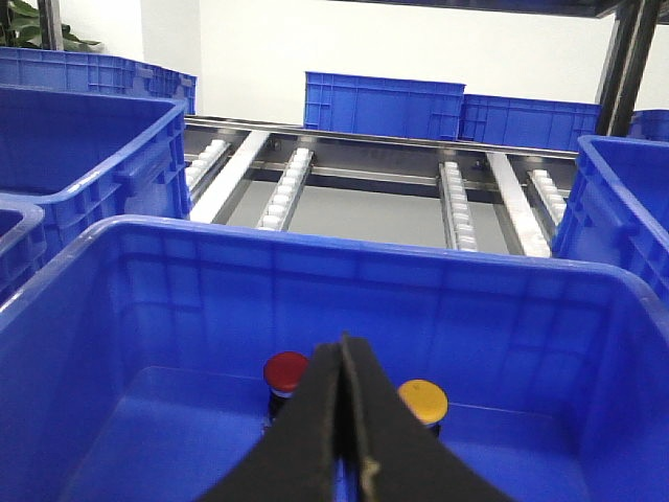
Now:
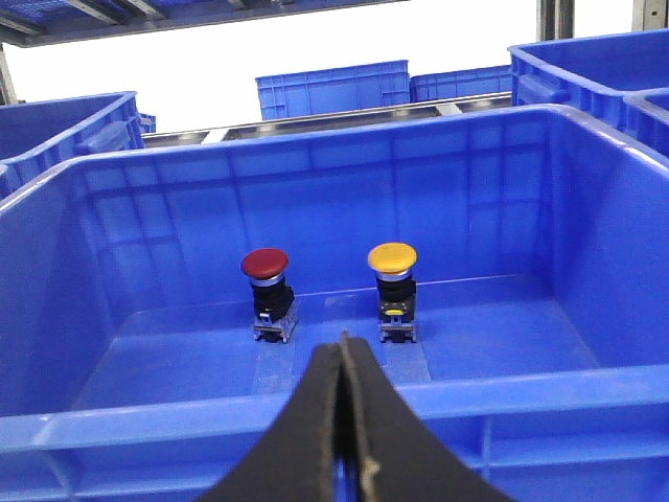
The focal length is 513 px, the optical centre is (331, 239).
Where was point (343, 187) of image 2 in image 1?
[384, 301]
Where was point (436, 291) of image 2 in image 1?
[455, 416]
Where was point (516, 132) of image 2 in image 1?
[579, 289]
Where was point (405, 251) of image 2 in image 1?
[436, 398]
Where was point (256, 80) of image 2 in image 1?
[306, 73]
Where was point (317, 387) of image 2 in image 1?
on the gripper
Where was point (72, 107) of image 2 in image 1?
[117, 103]
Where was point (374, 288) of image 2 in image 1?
hidden
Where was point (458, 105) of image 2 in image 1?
[509, 156]
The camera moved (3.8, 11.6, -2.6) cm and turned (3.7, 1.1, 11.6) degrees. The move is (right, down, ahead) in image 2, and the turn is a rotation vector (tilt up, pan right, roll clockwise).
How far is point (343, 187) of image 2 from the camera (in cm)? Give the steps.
Same point in image 1: (384, 301)
Lens distortion: small
With the camera's turn undone = (384, 301) rotated by (-3.7, -1.1, -11.6) degrees = (389, 323)
Disparity in y = 323 - 187 = 136 px
Pixels from centre = 323 - 239 = 84 px
Depth = (focal length * move down - pixels from centre * move ahead) / disparity = (513 * 11.6 - 84 * (-2.6)) / 136 = (5950.8 - (-218.4)) / 136 = 6169.2 / 136 = 45.4 cm
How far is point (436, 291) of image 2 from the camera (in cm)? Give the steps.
Same point in image 1: (455, 416)
Lens distortion: small
With the camera's turn undone = (455, 416) rotated by (-3.7, -1.1, -11.6) degrees = (484, 424)
Disparity in y = 424 - 291 = 133 px
Pixels from centre = 424 - 239 = 185 px
Depth = (focal length * move down - pixels from centre * move ahead) / disparity = (513 * 11.6 - 185 * (-2.6)) / 133 = (5950.8 - (-481)) / 133 = 6431.8 / 133 = 48.4 cm
